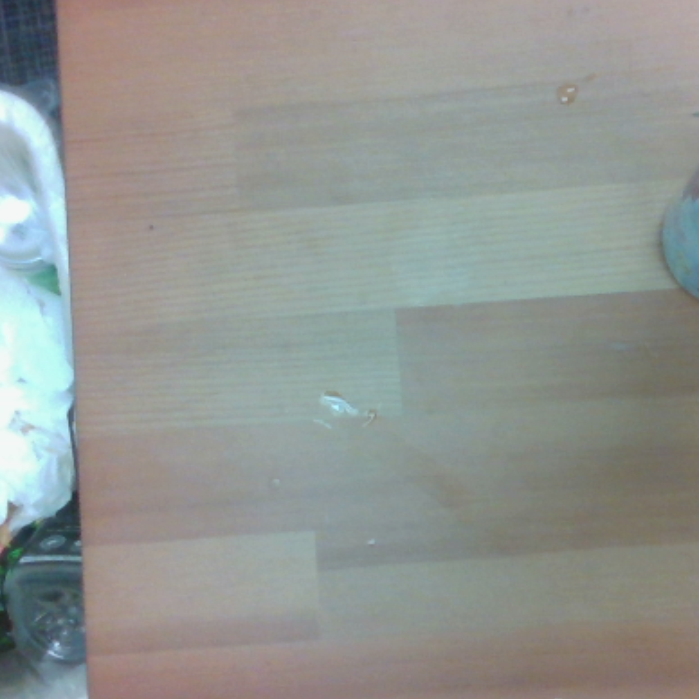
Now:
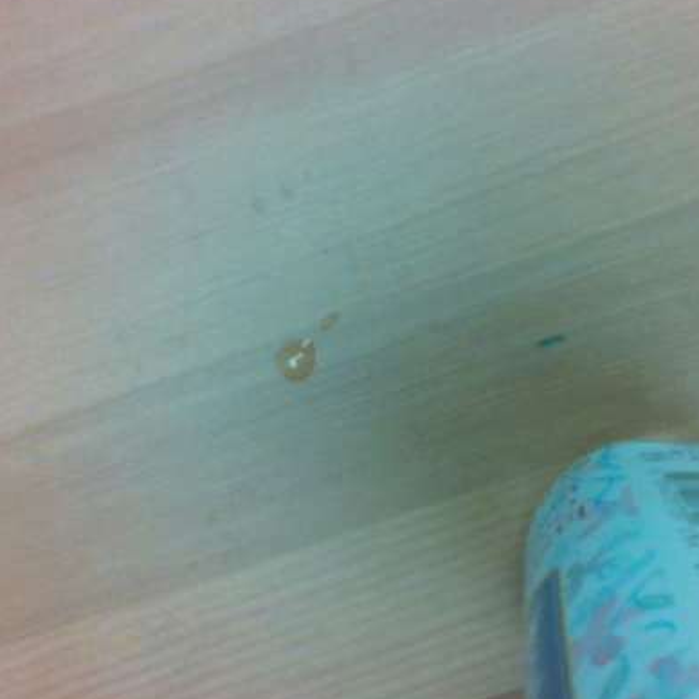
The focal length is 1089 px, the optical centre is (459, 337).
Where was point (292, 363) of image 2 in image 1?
[565, 94]
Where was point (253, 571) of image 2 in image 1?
[515, 195]
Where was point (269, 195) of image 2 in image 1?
[577, 9]
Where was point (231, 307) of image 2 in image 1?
[542, 59]
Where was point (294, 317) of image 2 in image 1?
[572, 72]
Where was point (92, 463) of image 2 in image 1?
[452, 120]
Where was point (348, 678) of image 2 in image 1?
[549, 263]
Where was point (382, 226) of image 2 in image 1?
[628, 37]
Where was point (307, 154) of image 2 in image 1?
out of view
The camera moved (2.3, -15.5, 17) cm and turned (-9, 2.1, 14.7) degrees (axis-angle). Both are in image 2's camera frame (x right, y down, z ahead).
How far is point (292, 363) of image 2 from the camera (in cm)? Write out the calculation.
Match in image 1: (565, 94)
Lens distortion: small
With the camera's turn undone = (565, 94) rotated by (9, -2.1, -14.7) degrees = (439, -106)
Shift in y = -106 - 363 = -469 px
Pixels from centre = -106 - 337 = -443 px
Depth = (focal length * move down - pixels from centre * move ahead) / shift = (1089 * (-15.5) - (-443) * 17) / (-469) = (-16879.5 - (-7531)) / (-469) = -9348.5 / (-469) = 19.9 cm
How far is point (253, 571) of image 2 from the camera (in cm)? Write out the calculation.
Match in image 1: (515, 195)
Lens distortion: small
With the camera's turn undone = (515, 195) rotated by (9, -2.1, -14.7) degrees = (415, 13)
Shift in y = 13 - 571 = -558 px
Pixels from centre = 13 - 337 = -324 px
Depth = (focal length * move down - pixels from centre * move ahead) / shift = (1089 * (-15.5) - (-324) * 17) / (-558) = (-16879.5 - (-5508)) / (-558) = -11371.5 / (-558) = 20.4 cm
